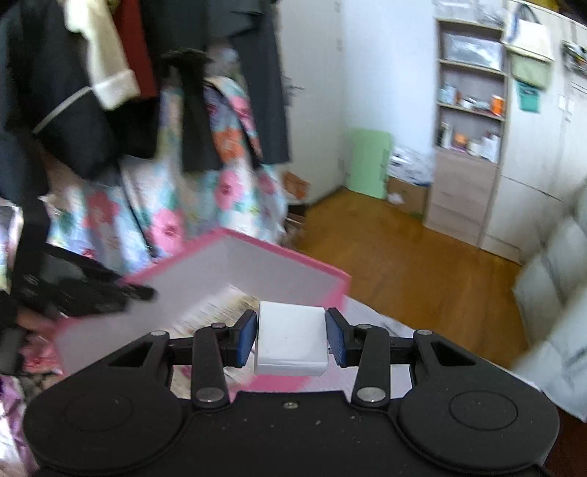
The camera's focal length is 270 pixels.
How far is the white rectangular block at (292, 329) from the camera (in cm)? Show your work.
Physical size ~ 3.5 cm
Endpoints: (290, 376), (294, 304)
Size in the image = sqrt((294 - 290)**2 + (376 - 304)**2) = 72 px
Depth = focal length * physical size / size in the image = 270 * 3.5 / 72 = 13.1 cm
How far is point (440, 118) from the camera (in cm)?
154.0
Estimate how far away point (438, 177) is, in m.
1.634
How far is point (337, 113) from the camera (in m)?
2.047
